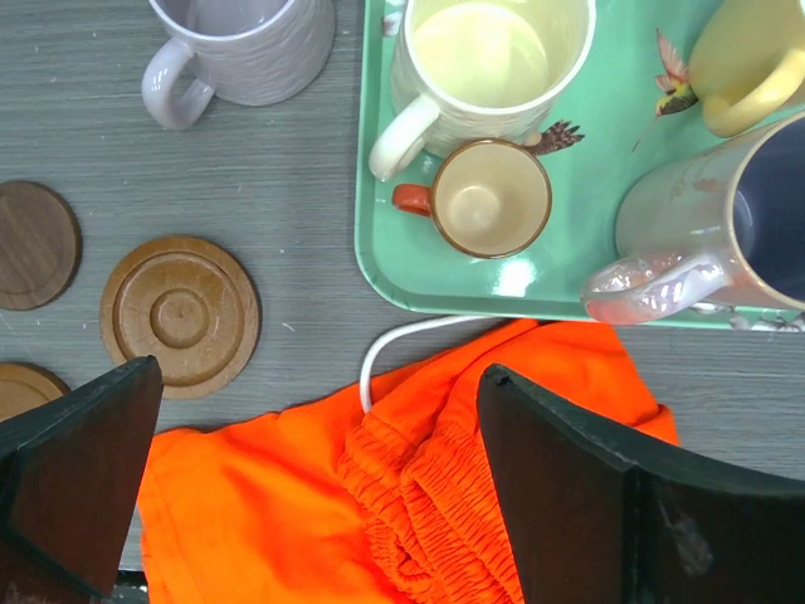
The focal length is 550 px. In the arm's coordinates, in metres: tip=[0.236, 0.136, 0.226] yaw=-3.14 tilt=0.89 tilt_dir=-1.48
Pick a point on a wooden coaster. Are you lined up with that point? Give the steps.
Wooden coaster: at (179, 305)
Where the gripper would land, going straight down: (355, 339)
Gap right in the image ≈ -0.118 m
Gap up in the image ≈ 0.022 m
Image right, in the arm's axes = (cos(yaw), sin(yaw)) = (cos(-3.14), sin(-3.14)) = (-1.000, -0.002)
Image up, in the arm's axes = (-sin(yaw), cos(yaw)) = (0.002, -1.000)
Move = gap right × image right + gap up × image up = -0.118 × (-1.000, -0.002) + 0.022 × (0.002, -1.000) = (0.118, -0.022) m
Goal = tip + move = (0.236, 0.136) + (0.118, -0.022) = (0.354, 0.114) m
Distance to move = √(0.118² + (-0.022)²) = 0.120 m
Lined up (within 0.02 m)? 0.120 ≥ 0.02, so no
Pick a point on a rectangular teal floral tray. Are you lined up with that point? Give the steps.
Rectangular teal floral tray: at (428, 277)
Where the gripper would land, going straight down: (355, 339)
Gap right in the image ≈ 0.047 m
Gap up in the image ≈ 0.041 m
Image right, in the arm's axes = (cos(yaw), sin(yaw)) = (cos(-3.14), sin(-3.14)) = (-1.000, -0.002)
Image up, in the arm's axes = (-sin(yaw), cos(yaw)) = (0.002, -1.000)
Move = gap right × image right + gap up × image up = 0.047 × (-1.000, -0.002) + 0.041 × (0.002, -1.000) = (-0.047, -0.041) m
Goal = tip + move = (0.236, 0.136) + (-0.047, -0.041) = (0.189, 0.095) m
Distance to move = √((-0.047)² + (-0.041)²) = 0.062 m
Lined up (within 0.02 m)? 0.062 ≥ 0.02, so no
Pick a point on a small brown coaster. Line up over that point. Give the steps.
Small brown coaster: at (5, 389)
Where the gripper would land, going straight down: (355, 339)
Gap right in the image ≈ -0.243 m
Gap up in the image ≈ -0.037 m
Image right, in the arm's axes = (cos(yaw), sin(yaw)) = (cos(-3.14), sin(-3.14)) = (-1.000, -0.002)
Image up, in the arm's axes = (-sin(yaw), cos(yaw)) = (0.002, -1.000)
Move = gap right × image right + gap up × image up = -0.243 × (-1.000, -0.002) + (-0.037) × (0.002, -1.000) = (0.243, 0.037) m
Goal = tip + move = (0.236, 0.136) + (0.243, 0.037) = (0.479, 0.173) m
Distance to move = √(0.243² + 0.037²) = 0.246 m
Lined up to begin with (within 0.02 m)? 0.246 ≥ 0.02, so no
